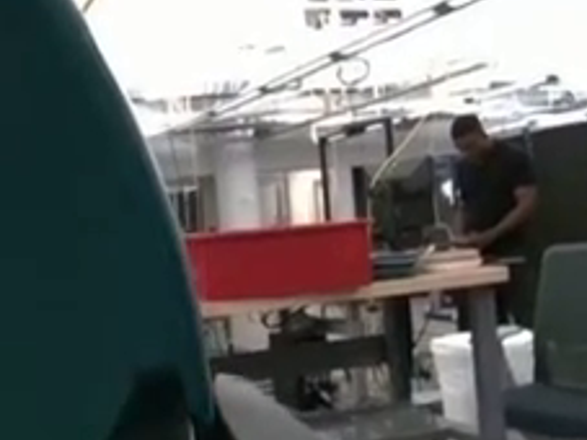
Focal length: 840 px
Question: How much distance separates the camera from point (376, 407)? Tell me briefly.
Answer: Point (376, 407) has a depth from the camera of 361cm.

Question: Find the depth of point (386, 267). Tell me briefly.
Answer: From where the picture was taken, point (386, 267) is about 294cm away.

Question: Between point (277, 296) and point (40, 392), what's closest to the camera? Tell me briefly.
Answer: Between point (277, 296) and point (40, 392), the one more in the foreground is point (40, 392).

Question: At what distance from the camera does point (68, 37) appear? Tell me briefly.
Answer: Looking through the camera, point (68, 37) is about 10cm away.

